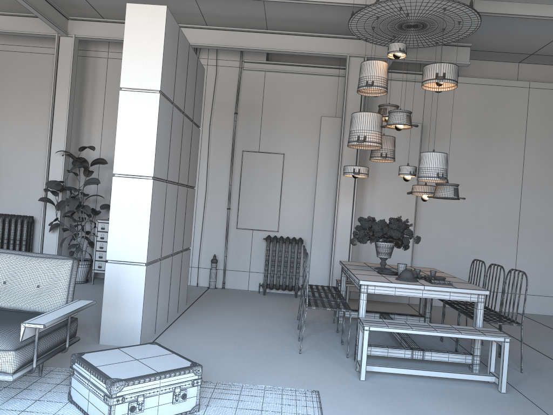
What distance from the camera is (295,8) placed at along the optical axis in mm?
6932

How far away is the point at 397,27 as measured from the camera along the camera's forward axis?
5.69 meters

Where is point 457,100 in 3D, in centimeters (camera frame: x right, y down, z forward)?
(304, -180, 805)

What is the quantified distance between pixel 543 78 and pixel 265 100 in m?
4.92

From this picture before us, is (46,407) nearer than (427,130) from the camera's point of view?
Yes

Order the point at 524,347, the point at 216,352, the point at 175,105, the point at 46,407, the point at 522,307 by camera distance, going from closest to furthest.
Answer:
1. the point at 46,407
2. the point at 216,352
3. the point at 175,105
4. the point at 524,347
5. the point at 522,307

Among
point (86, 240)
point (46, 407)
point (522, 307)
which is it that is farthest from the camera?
point (522, 307)

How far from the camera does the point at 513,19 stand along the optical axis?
6.74 metres

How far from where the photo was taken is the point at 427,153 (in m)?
4.96

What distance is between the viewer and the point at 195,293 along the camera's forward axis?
749 centimetres

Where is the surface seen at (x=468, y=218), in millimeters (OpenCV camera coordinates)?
(3220, 177, 8033)

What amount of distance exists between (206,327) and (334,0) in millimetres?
4440

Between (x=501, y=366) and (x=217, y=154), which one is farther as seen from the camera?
(x=217, y=154)

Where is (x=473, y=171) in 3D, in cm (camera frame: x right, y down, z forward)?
(330, -60, 803)

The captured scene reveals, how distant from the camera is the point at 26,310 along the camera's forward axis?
353 centimetres

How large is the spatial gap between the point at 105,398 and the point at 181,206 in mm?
3171

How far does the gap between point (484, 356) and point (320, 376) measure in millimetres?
2140

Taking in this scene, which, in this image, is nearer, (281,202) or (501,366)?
(501,366)

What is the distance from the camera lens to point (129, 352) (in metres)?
3.38

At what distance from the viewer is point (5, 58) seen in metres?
8.26

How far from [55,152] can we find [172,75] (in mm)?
3639

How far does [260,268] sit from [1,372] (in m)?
5.44

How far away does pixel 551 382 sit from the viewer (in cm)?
444
